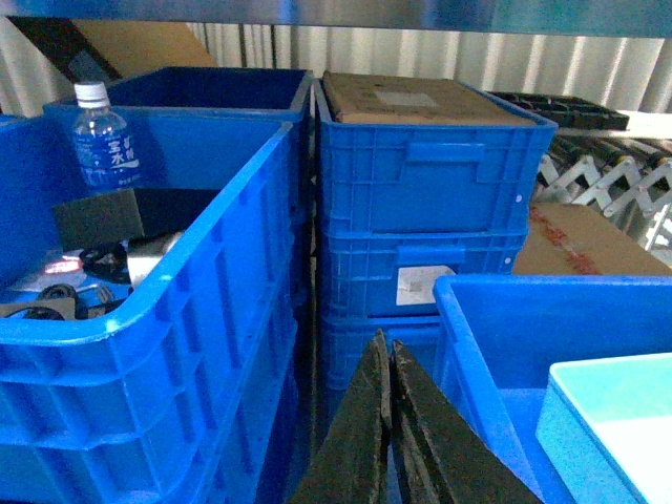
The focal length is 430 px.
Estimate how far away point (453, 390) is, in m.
0.421
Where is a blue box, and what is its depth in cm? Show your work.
Location: (391, 177)
Edge pixels: (319, 159), (539, 157)
Size in the image = √((539 - 319)² + (159 - 157)²) = 220 px
True size ≈ 30.7 cm
Distance from the camera = focal length × true size / size in the image = 430 × 30.7 / 220 = 60.0 cm
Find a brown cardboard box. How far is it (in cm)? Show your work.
Location: (360, 99)
Edge pixels: (326, 96), (502, 108)
Size in the image = √((502 - 326)² + (108 - 96)²) = 176 px
True size ≈ 28.6 cm
Distance from the camera = focal length × true size / size in the image = 430 × 28.6 / 176 = 69.9 cm
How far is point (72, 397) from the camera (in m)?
0.196
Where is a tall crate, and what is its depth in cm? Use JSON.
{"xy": [112, 399], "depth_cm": 19.7}
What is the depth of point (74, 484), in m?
0.238
